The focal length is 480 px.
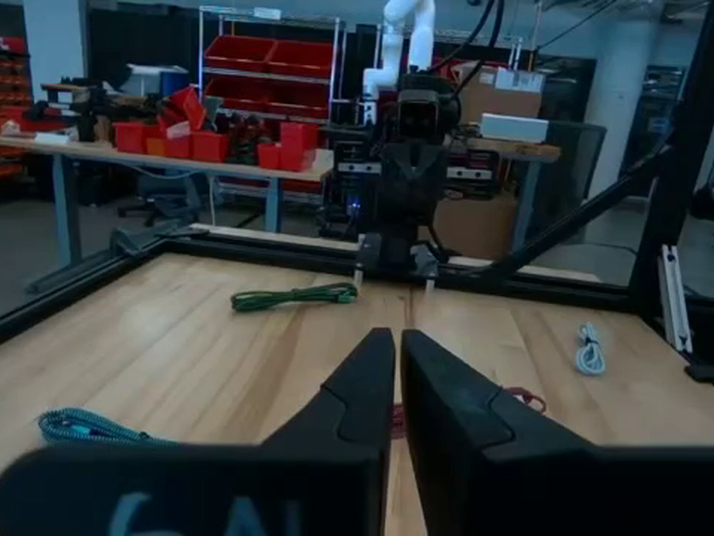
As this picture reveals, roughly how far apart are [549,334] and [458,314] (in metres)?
0.115

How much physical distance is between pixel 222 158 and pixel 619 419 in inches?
80.16

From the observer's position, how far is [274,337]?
1.721ft

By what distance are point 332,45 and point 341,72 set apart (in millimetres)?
235

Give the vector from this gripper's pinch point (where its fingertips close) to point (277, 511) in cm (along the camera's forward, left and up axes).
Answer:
(-7.4, 1.6, 0.2)

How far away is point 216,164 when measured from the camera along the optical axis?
2141mm

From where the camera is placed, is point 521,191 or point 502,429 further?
point 521,191

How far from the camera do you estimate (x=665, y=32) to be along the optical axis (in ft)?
14.779

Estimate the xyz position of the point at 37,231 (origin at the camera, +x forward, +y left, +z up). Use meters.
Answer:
(3.430, 2.287, 0.261)

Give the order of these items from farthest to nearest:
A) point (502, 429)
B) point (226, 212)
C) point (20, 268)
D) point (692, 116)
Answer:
point (226, 212), point (20, 268), point (692, 116), point (502, 429)

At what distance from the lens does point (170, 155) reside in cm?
214.8

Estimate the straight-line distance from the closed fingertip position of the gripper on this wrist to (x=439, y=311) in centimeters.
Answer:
54.0

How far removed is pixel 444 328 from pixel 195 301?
307 millimetres

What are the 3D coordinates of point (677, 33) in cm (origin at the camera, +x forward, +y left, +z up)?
(449.5, -302.0, 220.8)

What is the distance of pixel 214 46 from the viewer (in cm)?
425.5

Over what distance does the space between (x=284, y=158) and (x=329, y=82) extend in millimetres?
2326

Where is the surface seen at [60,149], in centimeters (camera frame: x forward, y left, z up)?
(221.7, 137.3, 54.7)

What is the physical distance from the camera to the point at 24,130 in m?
2.412

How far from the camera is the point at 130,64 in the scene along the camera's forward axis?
400.7 cm

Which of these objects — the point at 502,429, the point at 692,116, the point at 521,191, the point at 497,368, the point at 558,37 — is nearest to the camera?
the point at 502,429

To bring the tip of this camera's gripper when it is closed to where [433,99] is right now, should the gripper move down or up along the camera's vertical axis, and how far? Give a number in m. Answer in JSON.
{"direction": "up", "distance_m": 0.207}

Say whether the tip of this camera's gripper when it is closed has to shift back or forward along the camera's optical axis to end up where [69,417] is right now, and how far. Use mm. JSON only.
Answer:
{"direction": "forward", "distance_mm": 235}

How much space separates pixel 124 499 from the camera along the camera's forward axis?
34 millimetres

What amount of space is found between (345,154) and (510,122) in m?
1.847

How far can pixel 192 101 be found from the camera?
226.0 cm

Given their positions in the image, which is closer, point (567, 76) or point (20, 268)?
point (20, 268)

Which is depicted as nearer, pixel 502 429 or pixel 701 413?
pixel 502 429
